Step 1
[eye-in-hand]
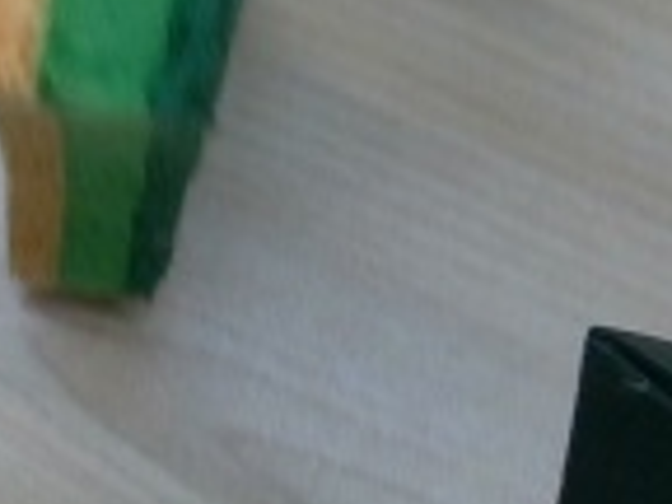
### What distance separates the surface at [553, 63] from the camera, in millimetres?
210

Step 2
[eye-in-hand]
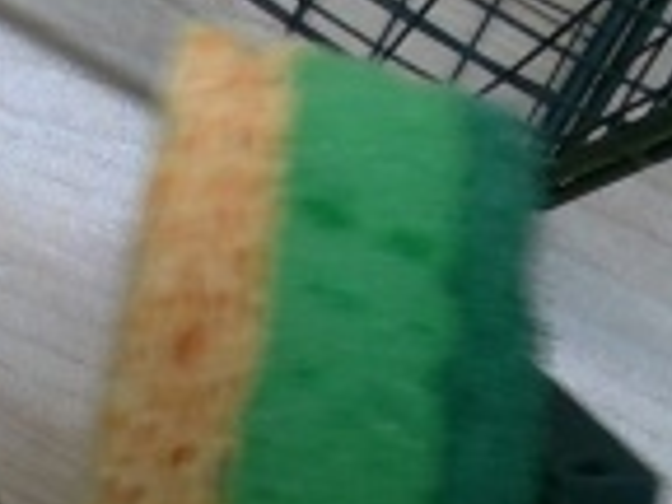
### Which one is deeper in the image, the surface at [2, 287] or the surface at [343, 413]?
surface at [2, 287]

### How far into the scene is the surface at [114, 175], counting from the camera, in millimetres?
162

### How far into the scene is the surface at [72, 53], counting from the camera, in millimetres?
163

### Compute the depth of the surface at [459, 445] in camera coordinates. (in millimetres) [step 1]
187

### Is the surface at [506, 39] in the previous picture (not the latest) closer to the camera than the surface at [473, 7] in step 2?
No.

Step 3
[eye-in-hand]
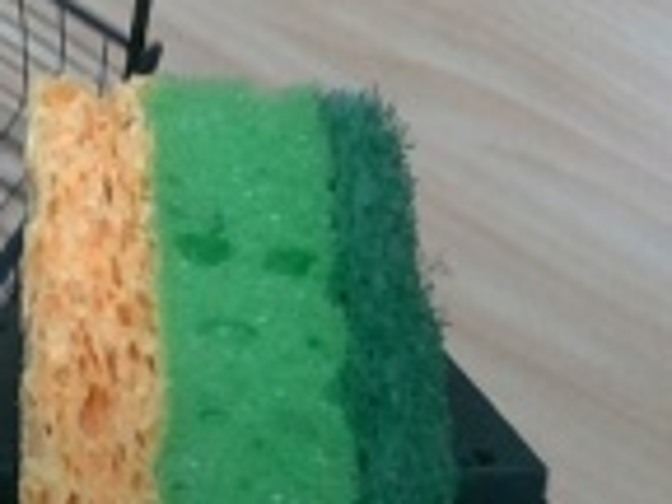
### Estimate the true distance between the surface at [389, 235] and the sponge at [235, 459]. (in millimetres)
20

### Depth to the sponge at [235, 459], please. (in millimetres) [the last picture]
66

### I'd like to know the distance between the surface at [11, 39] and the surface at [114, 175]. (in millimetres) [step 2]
28

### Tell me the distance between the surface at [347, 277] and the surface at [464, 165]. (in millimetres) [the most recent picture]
280

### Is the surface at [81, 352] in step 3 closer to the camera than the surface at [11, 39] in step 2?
Yes.

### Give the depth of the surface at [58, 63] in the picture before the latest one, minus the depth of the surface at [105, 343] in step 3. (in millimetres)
95

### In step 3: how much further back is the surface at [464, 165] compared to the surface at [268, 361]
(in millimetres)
279

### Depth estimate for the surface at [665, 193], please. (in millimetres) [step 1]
207

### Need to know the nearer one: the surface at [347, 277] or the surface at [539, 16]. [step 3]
surface at [347, 277]

